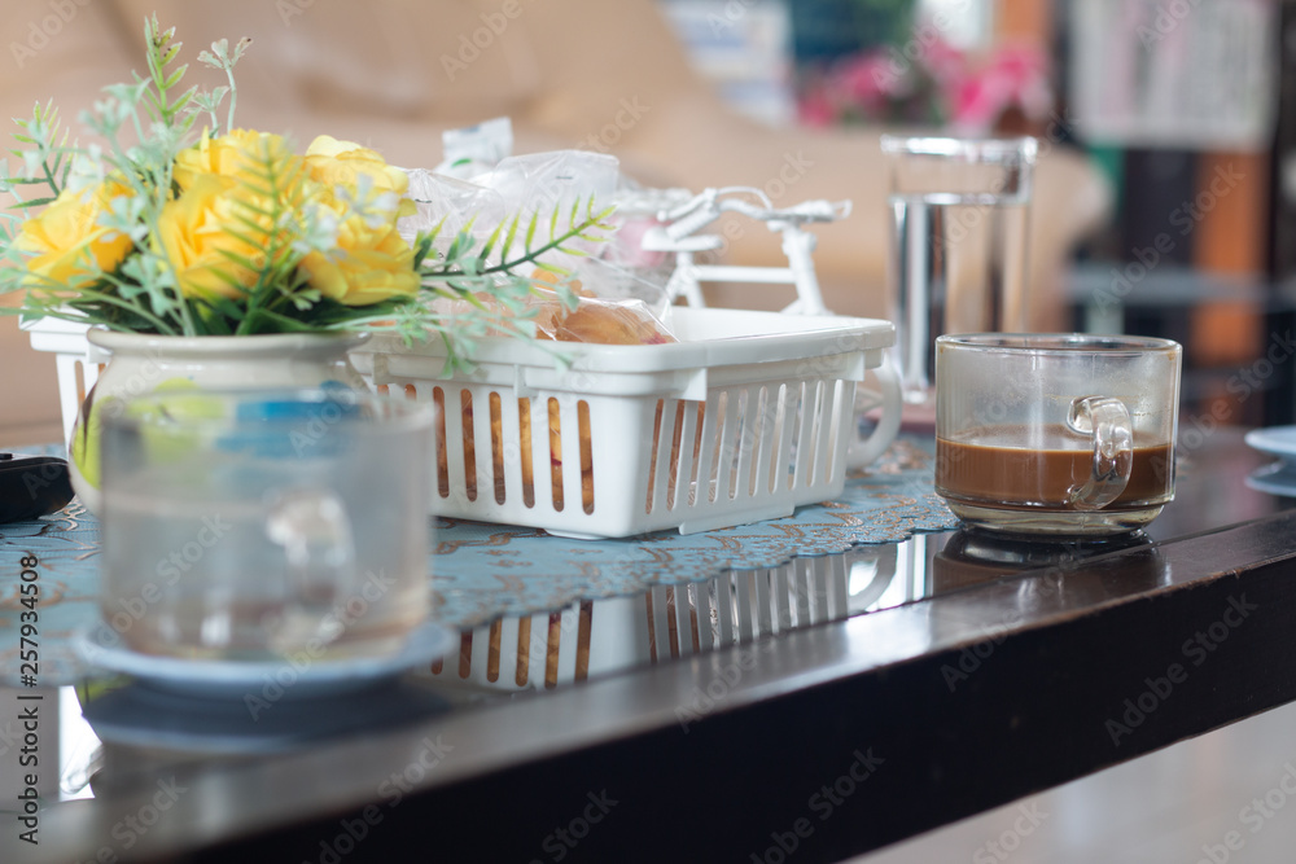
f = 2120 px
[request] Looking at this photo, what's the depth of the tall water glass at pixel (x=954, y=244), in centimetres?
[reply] 106.7 centimetres
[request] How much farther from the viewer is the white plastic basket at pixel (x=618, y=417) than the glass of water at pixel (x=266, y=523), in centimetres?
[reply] 17.4 centimetres
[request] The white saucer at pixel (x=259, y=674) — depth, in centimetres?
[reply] 57.2 centimetres
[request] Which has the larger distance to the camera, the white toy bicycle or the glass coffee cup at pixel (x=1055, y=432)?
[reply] the white toy bicycle
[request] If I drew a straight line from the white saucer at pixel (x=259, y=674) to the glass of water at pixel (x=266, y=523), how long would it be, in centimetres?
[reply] 4.2 centimetres
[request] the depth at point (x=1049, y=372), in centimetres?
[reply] 75.8 centimetres
